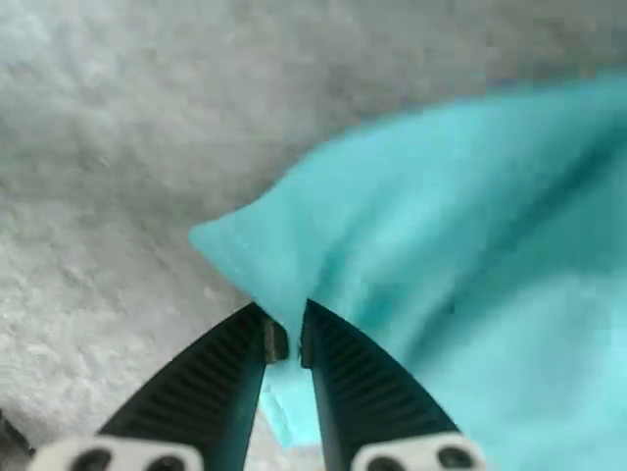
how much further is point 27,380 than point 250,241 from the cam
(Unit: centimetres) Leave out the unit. 6.0
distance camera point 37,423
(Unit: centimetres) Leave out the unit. 19.7
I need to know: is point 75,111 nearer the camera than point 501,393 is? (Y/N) Y
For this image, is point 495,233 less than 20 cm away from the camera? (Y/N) Y
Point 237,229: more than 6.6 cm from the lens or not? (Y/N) Y
